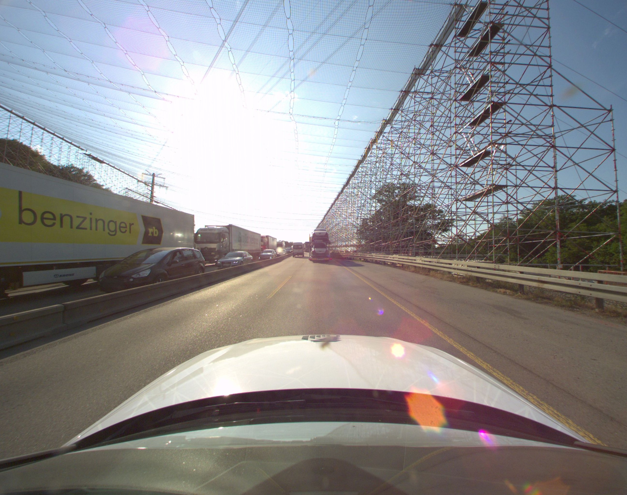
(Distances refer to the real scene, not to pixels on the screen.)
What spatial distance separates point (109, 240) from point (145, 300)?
5.22 meters

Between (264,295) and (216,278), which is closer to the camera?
(264,295)

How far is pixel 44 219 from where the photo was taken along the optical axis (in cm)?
745

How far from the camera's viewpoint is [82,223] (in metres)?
8.66

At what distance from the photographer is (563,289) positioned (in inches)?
228

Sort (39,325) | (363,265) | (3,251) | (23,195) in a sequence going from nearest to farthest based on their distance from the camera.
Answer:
(39,325), (3,251), (23,195), (363,265)

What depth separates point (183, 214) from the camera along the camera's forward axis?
1528cm

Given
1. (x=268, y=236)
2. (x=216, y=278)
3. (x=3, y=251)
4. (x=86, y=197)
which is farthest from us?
(x=268, y=236)

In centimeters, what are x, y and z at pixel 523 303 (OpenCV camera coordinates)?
(539, 148, 614)

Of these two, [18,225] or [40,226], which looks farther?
[40,226]

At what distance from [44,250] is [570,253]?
102m

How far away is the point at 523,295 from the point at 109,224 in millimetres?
15130

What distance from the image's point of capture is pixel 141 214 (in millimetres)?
11639

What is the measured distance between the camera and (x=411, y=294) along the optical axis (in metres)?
7.53

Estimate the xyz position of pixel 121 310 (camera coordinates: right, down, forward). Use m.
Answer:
(-4.87, 1.59, 5.82)

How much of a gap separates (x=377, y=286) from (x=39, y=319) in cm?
879

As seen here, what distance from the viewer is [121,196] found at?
10428 millimetres

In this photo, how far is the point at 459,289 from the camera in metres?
8.31

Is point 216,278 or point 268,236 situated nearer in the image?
point 216,278

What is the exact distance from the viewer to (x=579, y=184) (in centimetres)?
1270

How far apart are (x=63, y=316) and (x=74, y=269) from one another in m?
7.98

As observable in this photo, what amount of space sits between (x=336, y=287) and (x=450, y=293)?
391 cm

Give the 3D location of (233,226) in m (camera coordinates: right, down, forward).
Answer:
(-8.88, -2.02, 24.68)
